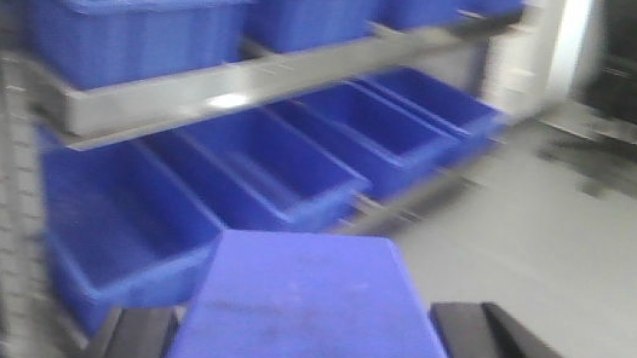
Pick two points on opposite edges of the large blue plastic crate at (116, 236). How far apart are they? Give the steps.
Physical size ≈ 34.5 cm
Edges: (49, 243), (220, 226)
Size in pixels = √((220 − 49)² + (243 − 226)²) = 172 px
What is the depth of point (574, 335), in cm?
173.0
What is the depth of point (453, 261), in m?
1.997
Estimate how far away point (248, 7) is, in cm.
122.8
